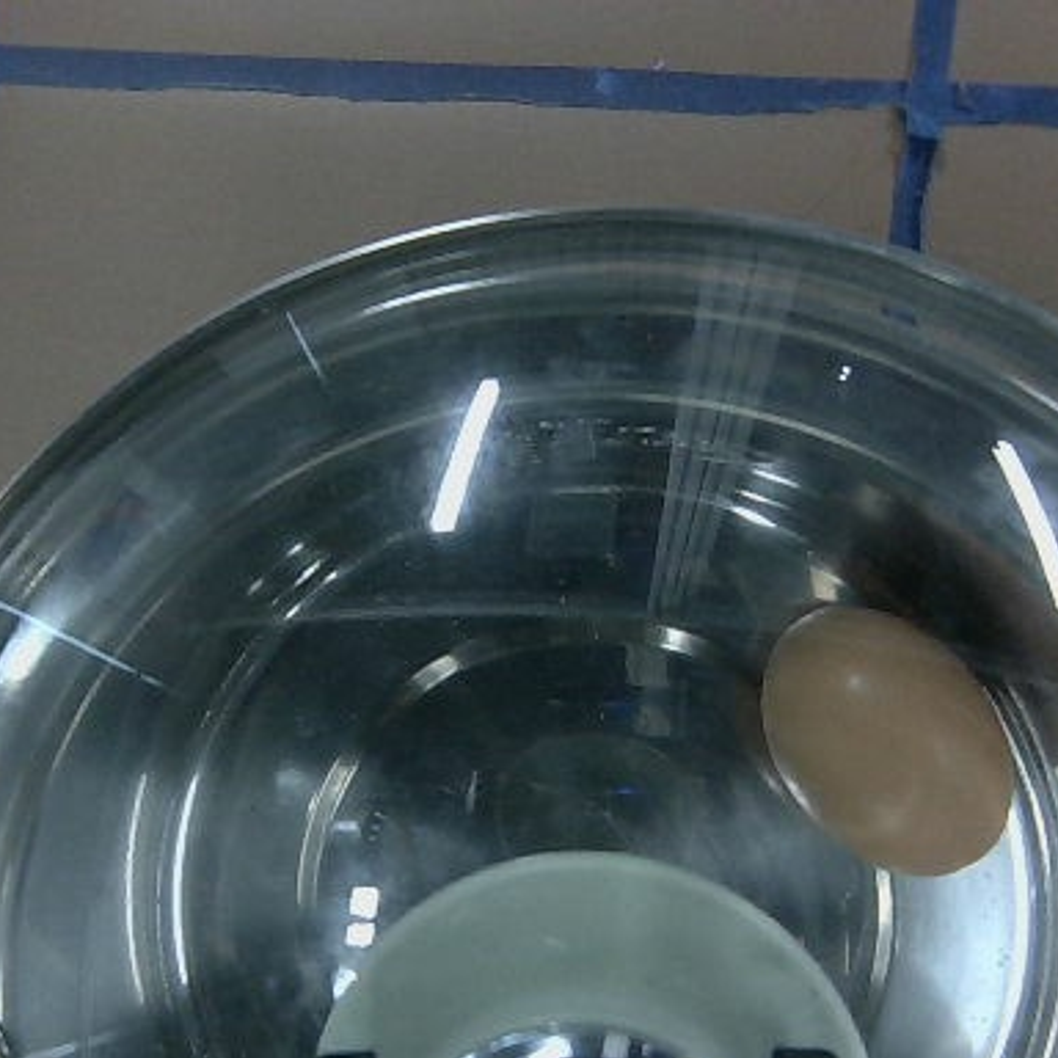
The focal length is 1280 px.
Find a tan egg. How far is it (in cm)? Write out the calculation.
Position in the image: (885, 731)
Edges: (783, 635), (991, 844)
Size in pixels = sqrt((991 - 783)**2 + (844 - 635)**2) = 295 px
Actual size ~ 5.7 cm
Depth = focal length * actual size / size in pixels = 1280 * 5.7 / 295 = 24.7 cm
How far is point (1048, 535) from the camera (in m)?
0.203
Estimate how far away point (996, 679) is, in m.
0.243
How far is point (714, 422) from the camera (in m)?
0.220
